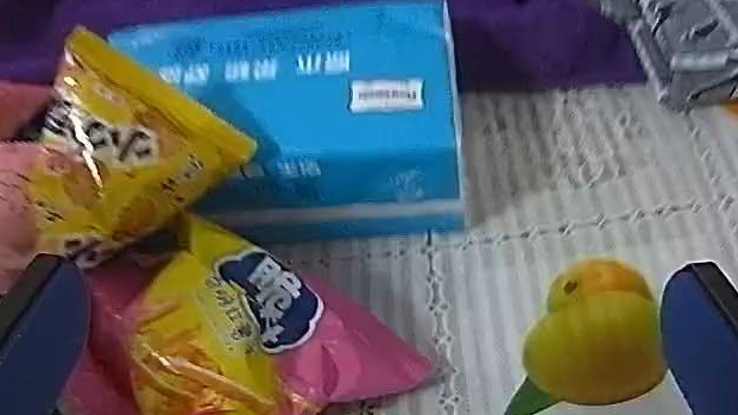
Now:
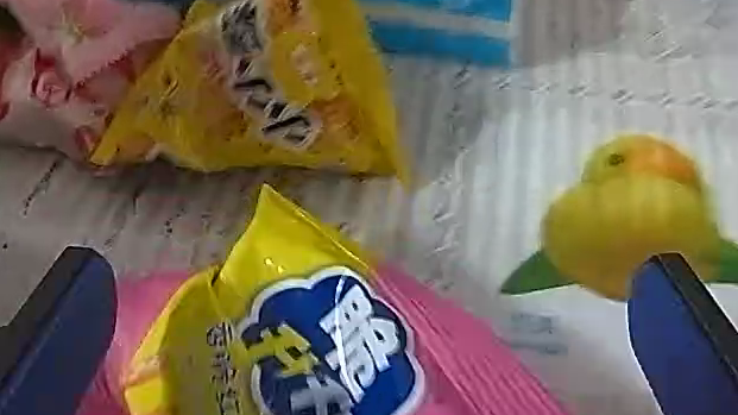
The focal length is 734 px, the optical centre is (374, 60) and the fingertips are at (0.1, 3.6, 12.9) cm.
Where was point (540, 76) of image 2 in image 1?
[493, 229]
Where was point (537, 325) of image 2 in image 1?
out of view
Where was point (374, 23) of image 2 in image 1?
[344, 222]
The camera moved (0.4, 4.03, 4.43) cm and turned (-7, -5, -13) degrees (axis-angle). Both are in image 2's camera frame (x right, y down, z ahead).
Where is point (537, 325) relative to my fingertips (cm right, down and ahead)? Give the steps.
Match in image 1: out of view, so can't triangulate
Depth ≈ 18.4 cm
Right of the camera ≈ 4.4 cm
Down from the camera ≈ 7.1 cm
Offset = (right, down, depth) - fingertips = (4.4, 7.1, 18.4) - (0.1, 3.6, 12.9) = (4.3, 3.5, 5.5) cm
Between the fingers? no
